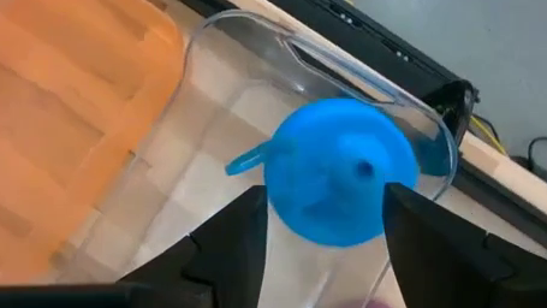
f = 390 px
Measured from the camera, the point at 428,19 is 115.7 centimetres away.
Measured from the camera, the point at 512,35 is 113.5 centimetres away.
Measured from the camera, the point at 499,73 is 113.1 centimetres away.
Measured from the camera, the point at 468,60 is 114.1 centimetres away.
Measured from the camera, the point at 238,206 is 9.1 centimetres away.
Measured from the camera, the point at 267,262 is 32.2 centimetres away.
